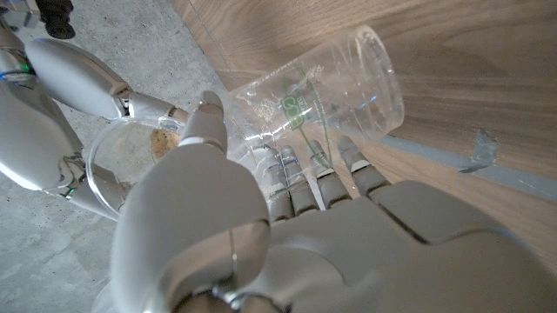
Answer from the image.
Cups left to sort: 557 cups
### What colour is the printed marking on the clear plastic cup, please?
Green

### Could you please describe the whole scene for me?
A pale robotic hand is in the foreground beside a clear plastic cup with a printed marking, in front of a wood-grain surface. Another robotic hand and a second clear container with something brownish in it are on the left. A grey, concrete-like surface is visible behind them.

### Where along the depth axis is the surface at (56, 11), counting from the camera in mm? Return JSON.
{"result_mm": 174}

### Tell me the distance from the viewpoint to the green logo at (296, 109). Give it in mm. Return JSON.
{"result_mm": 123}

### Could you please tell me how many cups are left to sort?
There are 557 cups left to sort.

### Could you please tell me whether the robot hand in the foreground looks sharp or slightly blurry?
Slightly blurry

